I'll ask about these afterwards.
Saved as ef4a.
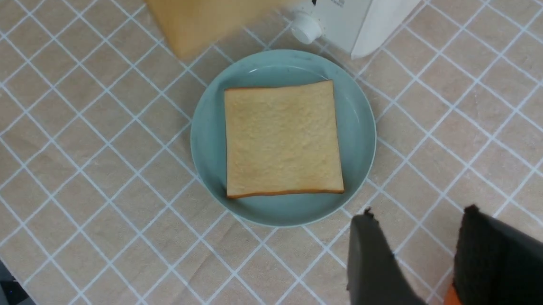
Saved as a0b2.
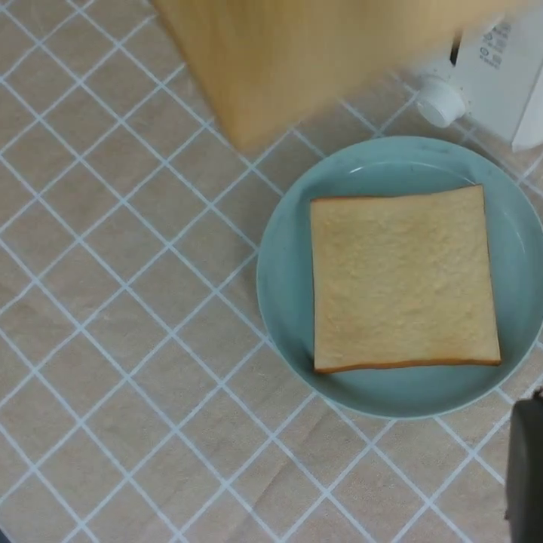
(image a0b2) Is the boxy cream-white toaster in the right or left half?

Right.

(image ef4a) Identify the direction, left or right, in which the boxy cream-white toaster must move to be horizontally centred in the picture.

Left.

